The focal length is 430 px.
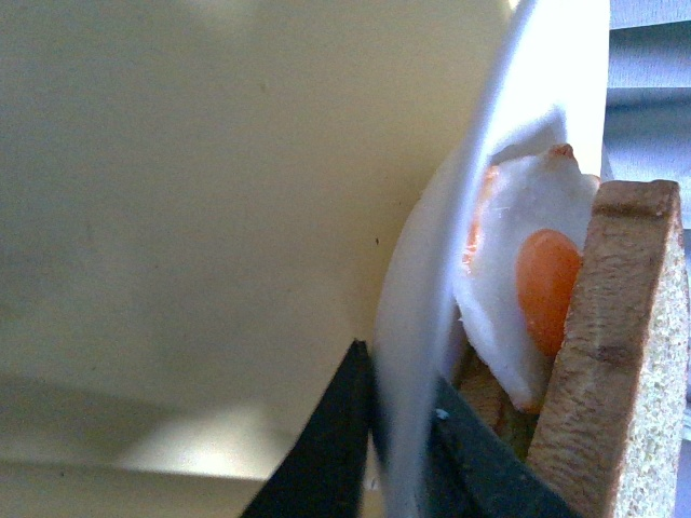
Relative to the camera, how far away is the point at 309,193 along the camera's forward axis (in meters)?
0.110

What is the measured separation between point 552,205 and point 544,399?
0.059 metres

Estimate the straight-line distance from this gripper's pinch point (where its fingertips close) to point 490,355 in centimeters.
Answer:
3.3

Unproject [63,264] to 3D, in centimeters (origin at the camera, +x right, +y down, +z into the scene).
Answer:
(-4.7, 0.0, 7.1)

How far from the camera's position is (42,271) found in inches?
2.71

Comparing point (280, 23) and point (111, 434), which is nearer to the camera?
point (111, 434)

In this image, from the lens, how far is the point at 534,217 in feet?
0.426

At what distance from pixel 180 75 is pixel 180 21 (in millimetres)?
10

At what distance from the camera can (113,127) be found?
75mm

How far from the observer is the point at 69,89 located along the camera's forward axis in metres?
0.070

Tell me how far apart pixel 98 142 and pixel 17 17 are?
20mm

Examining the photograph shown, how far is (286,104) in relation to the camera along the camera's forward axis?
104 mm

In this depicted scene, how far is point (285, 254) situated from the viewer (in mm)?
105

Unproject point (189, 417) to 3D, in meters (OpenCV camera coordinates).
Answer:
(-0.033, 0.032, 0.090)

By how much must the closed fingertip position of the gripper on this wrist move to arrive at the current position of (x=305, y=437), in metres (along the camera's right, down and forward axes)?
(-0.015, 0.007, -0.032)

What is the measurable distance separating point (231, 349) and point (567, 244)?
0.099 meters

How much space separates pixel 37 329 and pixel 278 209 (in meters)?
0.054

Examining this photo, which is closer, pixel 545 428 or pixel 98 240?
pixel 98 240

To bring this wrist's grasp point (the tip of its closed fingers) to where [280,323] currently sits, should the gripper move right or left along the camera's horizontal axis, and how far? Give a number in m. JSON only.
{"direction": "left", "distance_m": 0.025}

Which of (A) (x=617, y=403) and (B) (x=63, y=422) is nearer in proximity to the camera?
(B) (x=63, y=422)

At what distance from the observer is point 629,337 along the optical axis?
0.337ft

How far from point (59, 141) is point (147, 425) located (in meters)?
0.054

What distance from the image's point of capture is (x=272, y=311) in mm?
103

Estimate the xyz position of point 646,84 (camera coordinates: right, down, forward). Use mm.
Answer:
(197, -118, 279)

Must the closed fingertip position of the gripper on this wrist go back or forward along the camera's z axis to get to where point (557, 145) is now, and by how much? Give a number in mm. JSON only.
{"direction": "forward", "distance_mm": 43}
